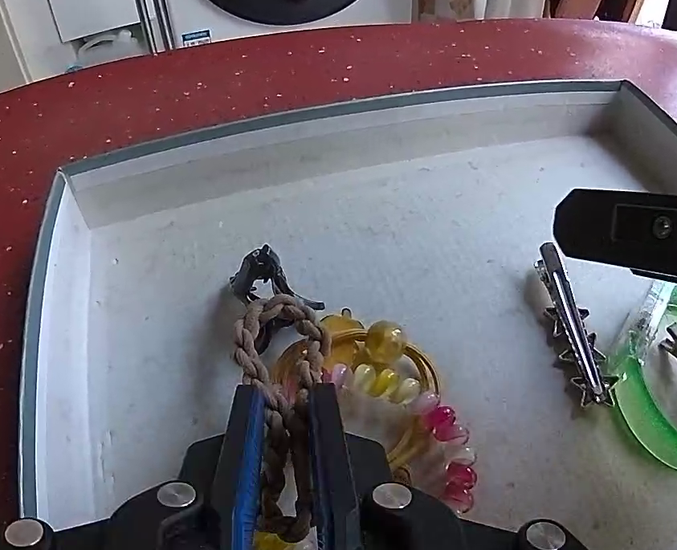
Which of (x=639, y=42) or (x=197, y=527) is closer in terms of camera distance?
(x=197, y=527)

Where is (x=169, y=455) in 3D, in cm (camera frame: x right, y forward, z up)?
(-5.2, 14.0, -5.6)

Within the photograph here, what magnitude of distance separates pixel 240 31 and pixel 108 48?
322 millimetres

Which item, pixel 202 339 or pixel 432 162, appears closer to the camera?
pixel 202 339

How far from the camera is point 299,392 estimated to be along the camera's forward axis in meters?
0.129

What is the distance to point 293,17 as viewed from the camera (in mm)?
1066

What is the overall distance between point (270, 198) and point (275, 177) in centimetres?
1.0

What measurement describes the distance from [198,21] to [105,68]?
0.860m

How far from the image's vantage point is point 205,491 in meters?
0.077

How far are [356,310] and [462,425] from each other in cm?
5.5

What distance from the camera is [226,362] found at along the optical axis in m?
0.161

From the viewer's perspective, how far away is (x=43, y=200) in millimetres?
219

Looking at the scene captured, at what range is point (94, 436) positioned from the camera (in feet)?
0.466

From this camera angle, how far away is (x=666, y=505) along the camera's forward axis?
0.414ft

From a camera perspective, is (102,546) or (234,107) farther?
(234,107)

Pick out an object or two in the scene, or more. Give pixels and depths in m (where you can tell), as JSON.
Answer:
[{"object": "white tray", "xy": [324, 141], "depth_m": 0.208}, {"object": "braided tan rope bracelet", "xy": [274, 341]}]

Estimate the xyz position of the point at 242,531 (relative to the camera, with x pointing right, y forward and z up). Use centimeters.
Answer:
(-1.4, 7.1, -4.1)

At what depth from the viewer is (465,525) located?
0.074m
